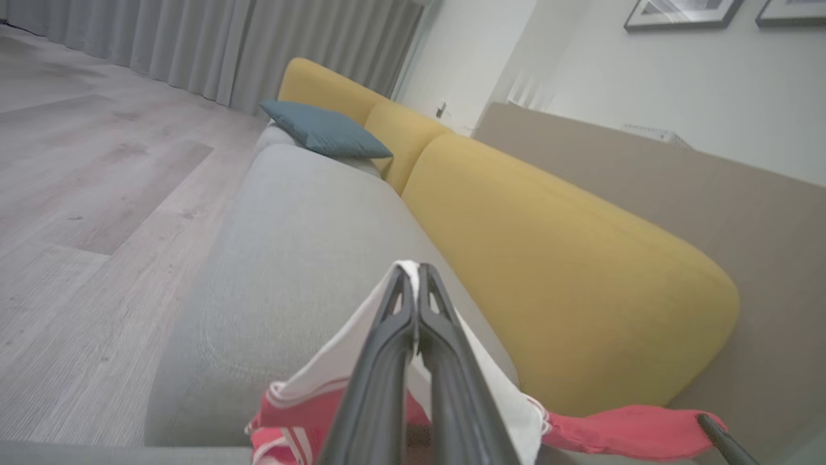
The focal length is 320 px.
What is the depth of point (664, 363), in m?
0.533
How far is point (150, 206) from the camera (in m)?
1.094
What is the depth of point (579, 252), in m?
0.614
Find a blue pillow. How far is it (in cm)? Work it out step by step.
Position in the image: (323, 133)
Edge pixels: (265, 112), (391, 154)
Apparent size = sqrt((391 - 265)^2 + (154 - 112)^2) = 133 px
True size ≈ 61.7 cm
Distance from the camera = focal length * true size / apparent size = 320 * 61.7 / 133 = 148.5 cm
